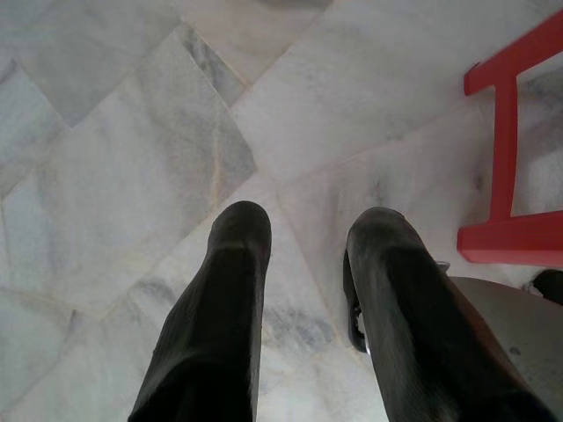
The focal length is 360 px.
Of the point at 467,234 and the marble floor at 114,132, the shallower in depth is the point at 467,234.
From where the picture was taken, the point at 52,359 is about 0.73 meters away.
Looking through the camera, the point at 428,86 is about 0.63 meters away.
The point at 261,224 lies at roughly 0.09 meters from the camera.
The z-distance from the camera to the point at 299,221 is 0.66 meters.
